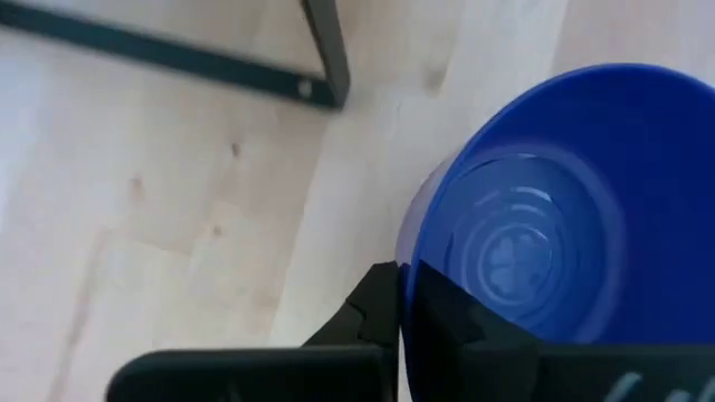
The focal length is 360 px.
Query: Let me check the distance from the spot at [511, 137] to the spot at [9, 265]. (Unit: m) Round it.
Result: Somewhere around 0.23 m.
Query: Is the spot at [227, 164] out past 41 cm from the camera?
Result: No.
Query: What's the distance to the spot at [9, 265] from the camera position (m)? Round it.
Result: It's 0.17 m away.
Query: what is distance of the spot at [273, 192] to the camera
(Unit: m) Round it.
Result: That's 0.16 m.
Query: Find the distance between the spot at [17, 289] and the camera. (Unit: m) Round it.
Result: It's about 0.17 m away.
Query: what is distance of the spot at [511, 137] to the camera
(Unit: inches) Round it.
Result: Its depth is about 5 in.
